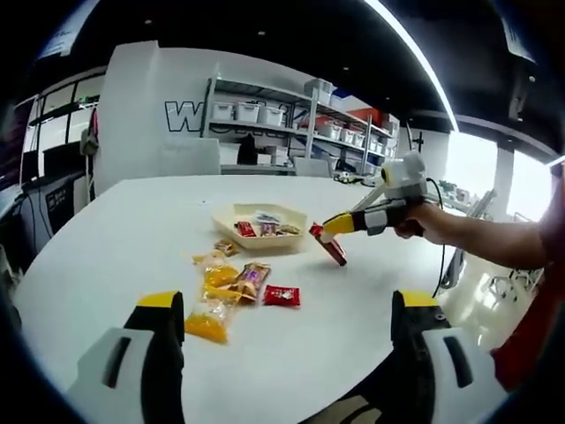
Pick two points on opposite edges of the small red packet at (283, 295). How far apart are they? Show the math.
Physical size ≈ 4.6 cm
Edges: (263, 294), (300, 297)
Apparent size = √((300 − 263)² + (297 − 294)²) = 37 px
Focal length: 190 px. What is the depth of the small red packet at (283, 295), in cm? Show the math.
Depth = focal length × physical size ÷ apparent size = 190 × 4.6 ÷ 37 = 23.6 cm
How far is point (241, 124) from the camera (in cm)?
207.0
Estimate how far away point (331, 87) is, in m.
2.661
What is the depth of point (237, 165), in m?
2.272
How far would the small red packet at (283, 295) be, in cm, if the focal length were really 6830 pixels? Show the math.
Depth = focal length × physical size ÷ apparent size = 6830 × 4.6 ÷ 37 = 849.1 cm
